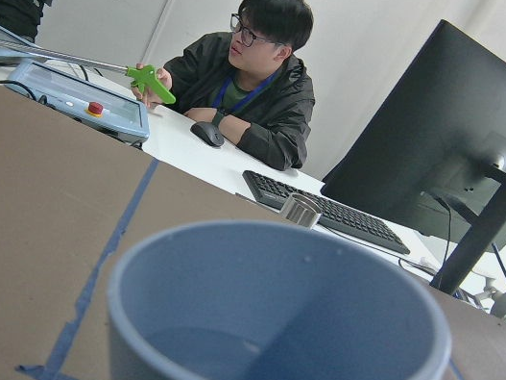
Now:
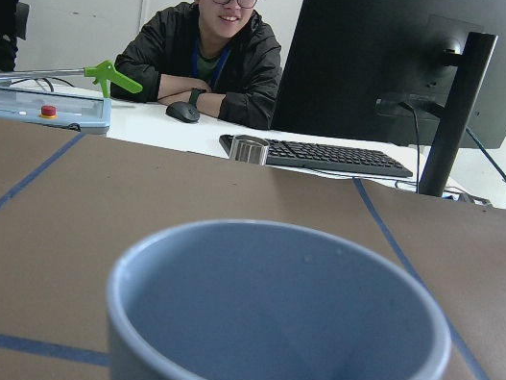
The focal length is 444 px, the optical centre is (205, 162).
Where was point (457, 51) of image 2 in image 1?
[501, 167]
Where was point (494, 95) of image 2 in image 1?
out of view
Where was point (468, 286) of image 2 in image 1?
out of view
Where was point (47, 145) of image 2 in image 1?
[131, 169]
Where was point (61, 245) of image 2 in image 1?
hidden
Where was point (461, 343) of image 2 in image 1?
out of view
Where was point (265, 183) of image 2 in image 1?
hidden
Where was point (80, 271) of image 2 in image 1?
hidden
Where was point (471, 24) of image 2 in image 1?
out of view
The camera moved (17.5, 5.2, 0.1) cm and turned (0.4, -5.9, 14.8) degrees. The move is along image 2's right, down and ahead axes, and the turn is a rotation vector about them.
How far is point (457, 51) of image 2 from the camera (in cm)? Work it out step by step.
In image 1: (501, 167)
Lens distortion: small
Without the rotation = (501, 167) rotated by (-0.4, 5.9, -14.8) degrees = (562, 83)
Shift in x = 562 - 457 = 105 px
Pixels from centre = 562 - 205 = 357 px
Depth = (focal length · move right - pixels from centre · move ahead) / shift = (444 · 17.5 - 357 · 0.1) / 105 = (7770 - 35.7) / 105 = 7734.3 / 105 = 73.7 cm
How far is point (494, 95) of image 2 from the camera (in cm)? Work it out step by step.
In image 1: out of view, so can't triangulate
Depth by eye ≈ 80.8 cm
